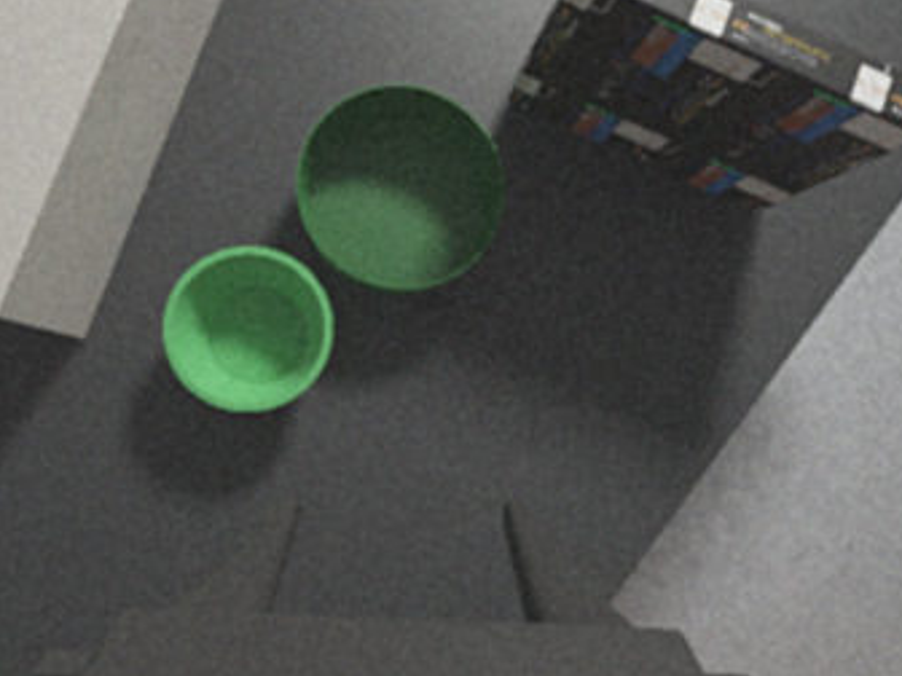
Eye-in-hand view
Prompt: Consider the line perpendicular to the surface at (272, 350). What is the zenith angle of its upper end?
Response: Approximately 0 deg.

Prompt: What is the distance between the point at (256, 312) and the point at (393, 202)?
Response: Approximately 9 centimetres.

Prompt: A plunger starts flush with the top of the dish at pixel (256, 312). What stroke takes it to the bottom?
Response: Approximately 3 centimetres.

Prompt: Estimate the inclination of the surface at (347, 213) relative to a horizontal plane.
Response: Approximately 0 deg.

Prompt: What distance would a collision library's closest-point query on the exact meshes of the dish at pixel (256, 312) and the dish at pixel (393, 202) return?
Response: Approximately 1 centimetre.

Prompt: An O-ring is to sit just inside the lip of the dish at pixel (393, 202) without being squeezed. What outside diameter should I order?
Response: Approximately 9 centimetres.

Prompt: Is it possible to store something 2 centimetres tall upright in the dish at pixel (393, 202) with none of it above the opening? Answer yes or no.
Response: Yes.

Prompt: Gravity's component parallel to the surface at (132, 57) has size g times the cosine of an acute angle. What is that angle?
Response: Approximately 0 deg.

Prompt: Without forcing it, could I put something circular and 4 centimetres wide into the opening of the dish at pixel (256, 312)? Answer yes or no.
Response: Yes.

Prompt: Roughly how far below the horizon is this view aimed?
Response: Approximately 78 deg.

